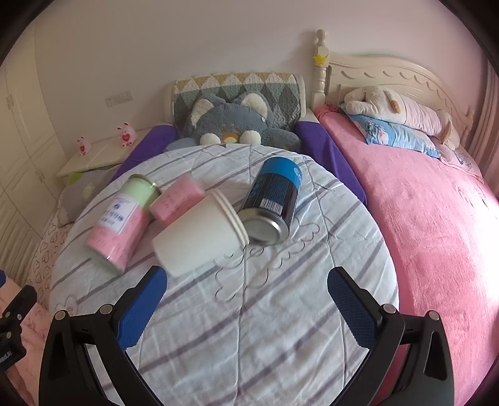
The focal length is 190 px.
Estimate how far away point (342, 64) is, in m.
0.74
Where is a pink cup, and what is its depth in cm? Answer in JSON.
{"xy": [184, 193], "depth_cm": 23.2}
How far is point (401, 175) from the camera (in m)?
0.56
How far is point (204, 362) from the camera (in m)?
0.15
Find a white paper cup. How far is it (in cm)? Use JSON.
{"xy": [210, 230], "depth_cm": 19.1}
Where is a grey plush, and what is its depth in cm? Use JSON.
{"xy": [226, 117], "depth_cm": 77.8}
